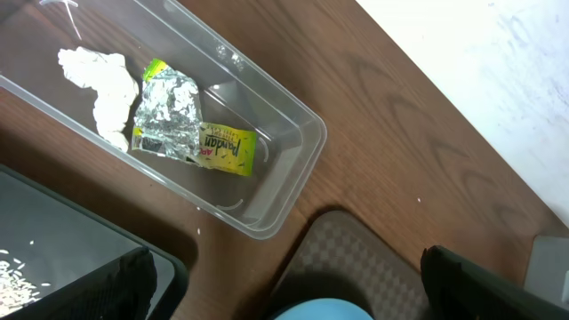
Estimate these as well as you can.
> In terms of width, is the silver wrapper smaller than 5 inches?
Yes.
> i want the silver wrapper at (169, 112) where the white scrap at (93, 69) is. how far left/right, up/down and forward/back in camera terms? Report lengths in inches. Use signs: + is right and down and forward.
-2, -1, -1
